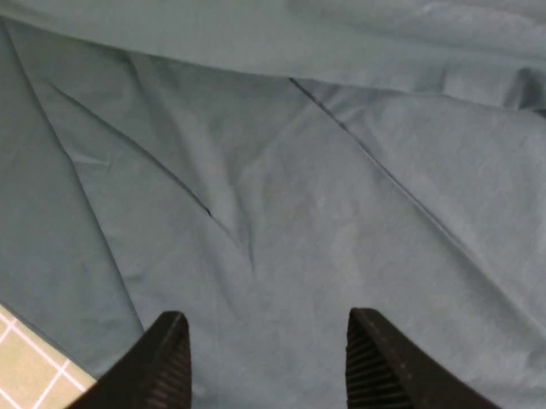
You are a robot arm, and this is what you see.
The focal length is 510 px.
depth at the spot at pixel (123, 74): 13.6 inches.
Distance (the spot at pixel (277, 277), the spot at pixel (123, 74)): 6.7 inches.
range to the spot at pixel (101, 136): 13.5 inches.
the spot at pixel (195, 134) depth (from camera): 13.2 inches.
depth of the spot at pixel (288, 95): 12.9 inches.
